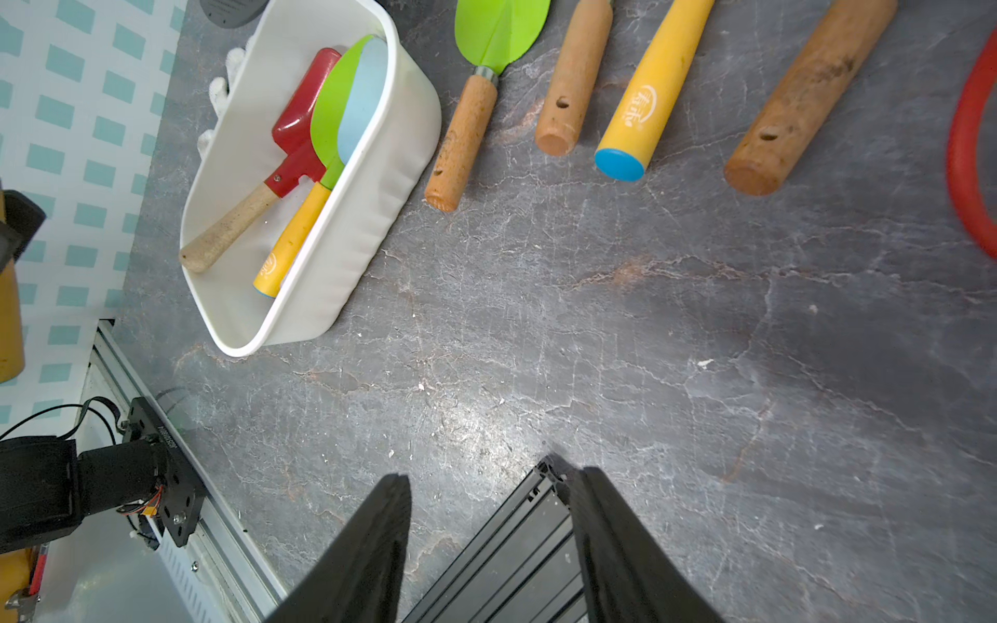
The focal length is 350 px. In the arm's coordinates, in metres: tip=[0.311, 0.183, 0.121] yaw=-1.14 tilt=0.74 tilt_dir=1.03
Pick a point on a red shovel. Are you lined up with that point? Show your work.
Red shovel: pixel (202, 252)
Where the gripper would land if it went straight down: (586, 422)
Offset right in the image ≈ -0.303 m
Offset up in the image ≈ 0.112 m
Image right, in the arm's axes = (cos(yaw), sin(yaw)) = (cos(-1.14), sin(-1.14)) = (0.418, -0.909)
Image up, in the arm's axes = (-sin(yaw), cos(yaw)) = (0.909, 0.418)
Move = offset right · image right + offset up · image up = -0.303 · (0.418, -0.909) + 0.112 · (0.909, 0.418) = (-0.025, 0.322) m
Goal = tip + move = (0.311, 0.183) + (-0.025, 0.322) = (0.286, 0.505) m
Length of the move = √((-0.025)² + 0.322²) = 0.323 m
Lined up (within 0.02 m)? 0.323 ≥ 0.02, so no
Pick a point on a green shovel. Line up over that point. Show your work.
Green shovel: pixel (496, 27)
Where the gripper would land if it went straight down: (586, 422)
Offset right in the image ≈ -0.049 m
Offset up in the image ≈ 0.237 m
Image right, in the arm's axes = (cos(yaw), sin(yaw)) = (cos(-1.14), sin(-1.14)) = (0.418, -0.909)
Image up, in the arm's axes = (-sin(yaw), cos(yaw)) = (0.909, 0.418)
Move = offset right · image right + offset up · image up = -0.049 · (0.418, -0.909) + 0.237 · (0.909, 0.418) = (0.195, 0.144) m
Goal = tip + move = (0.311, 0.183) + (0.195, 0.144) = (0.506, 0.327) m
Length of the move = √(0.195² + 0.144²) = 0.242 m
Lined up to begin with (within 0.02 m)? 0.242 ≥ 0.02, so no
